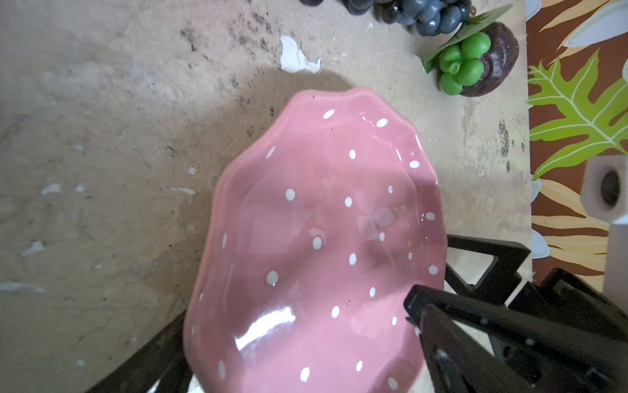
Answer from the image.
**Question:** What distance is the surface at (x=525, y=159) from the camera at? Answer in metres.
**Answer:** 0.423 metres

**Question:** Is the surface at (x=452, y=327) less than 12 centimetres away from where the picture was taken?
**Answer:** Yes

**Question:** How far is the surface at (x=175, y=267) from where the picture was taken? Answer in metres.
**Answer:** 0.101 metres

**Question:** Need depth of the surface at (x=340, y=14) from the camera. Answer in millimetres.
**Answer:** 159 millimetres

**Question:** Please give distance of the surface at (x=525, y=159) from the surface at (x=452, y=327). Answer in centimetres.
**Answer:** 50.8 centimetres

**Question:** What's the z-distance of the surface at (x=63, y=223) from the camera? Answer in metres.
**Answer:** 0.081 metres

